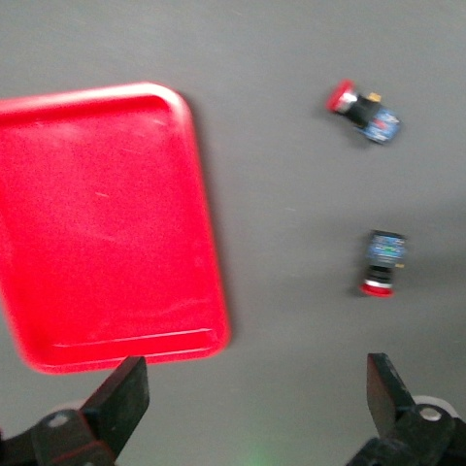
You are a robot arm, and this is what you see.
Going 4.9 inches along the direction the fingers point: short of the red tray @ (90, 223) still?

Yes

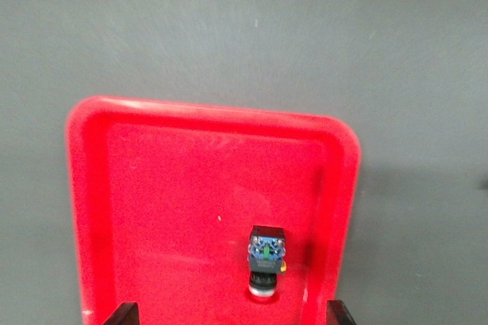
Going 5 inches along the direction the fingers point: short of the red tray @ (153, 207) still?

Yes

